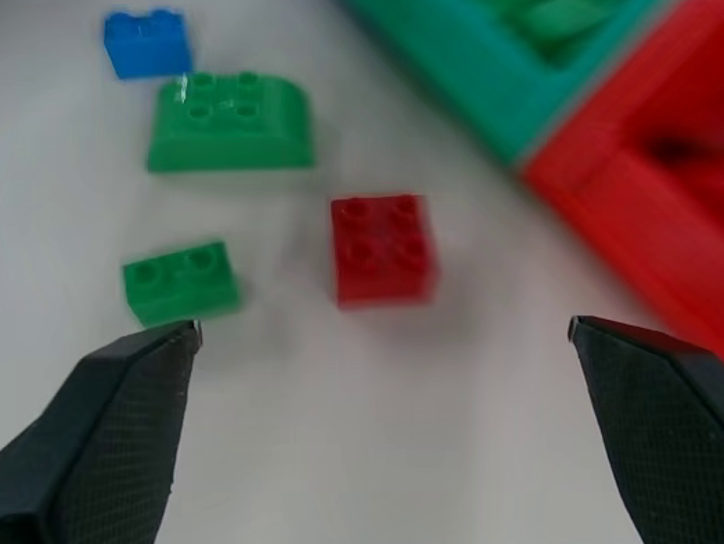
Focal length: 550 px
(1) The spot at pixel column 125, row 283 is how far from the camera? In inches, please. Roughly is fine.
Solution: 6
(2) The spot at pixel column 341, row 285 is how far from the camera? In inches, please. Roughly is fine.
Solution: 7
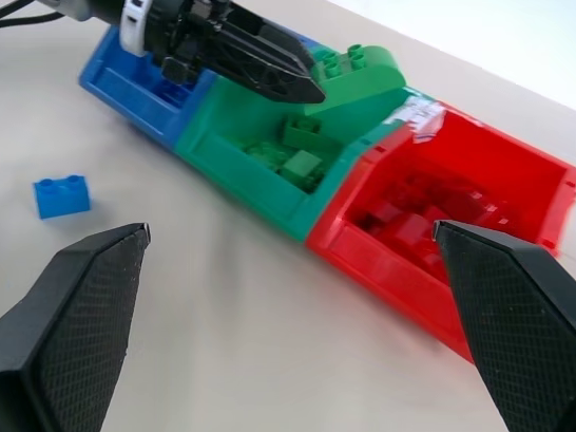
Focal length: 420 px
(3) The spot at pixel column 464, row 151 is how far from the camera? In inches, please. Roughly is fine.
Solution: 13
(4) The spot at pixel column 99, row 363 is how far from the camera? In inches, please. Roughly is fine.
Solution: 3
